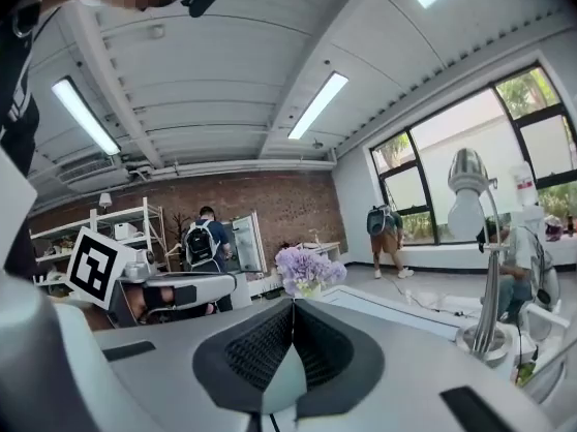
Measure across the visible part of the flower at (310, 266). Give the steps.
Real size ≈ 9.8 cm
Edges: (304, 248), (318, 288)
Size in pixels = √((318 - 304)² + (288 - 248)²) = 42 px
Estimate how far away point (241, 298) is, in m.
2.252
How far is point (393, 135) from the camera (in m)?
2.534
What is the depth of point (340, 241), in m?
3.733
